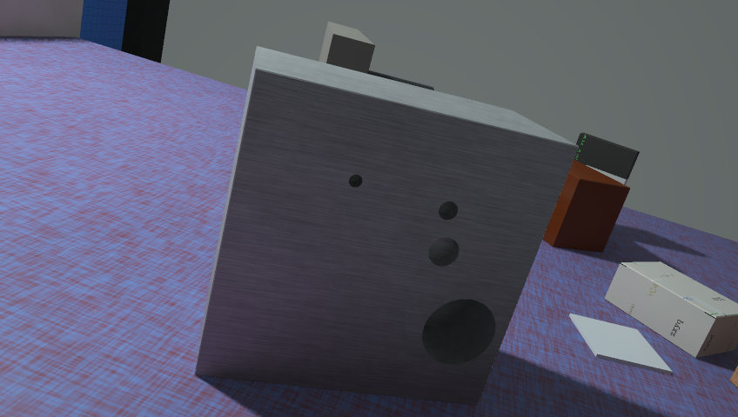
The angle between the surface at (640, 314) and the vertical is 0 deg.
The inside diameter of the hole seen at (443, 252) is 1.4cm.
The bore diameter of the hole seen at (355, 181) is 0.6cm.
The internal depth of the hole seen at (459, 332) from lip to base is 3.5cm.
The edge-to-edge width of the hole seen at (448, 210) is 0.9cm.
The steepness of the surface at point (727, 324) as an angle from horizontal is 90 deg.
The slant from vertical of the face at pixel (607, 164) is 0 deg.
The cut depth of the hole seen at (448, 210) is 0.8cm.
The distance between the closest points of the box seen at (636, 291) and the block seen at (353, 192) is 19.5cm.
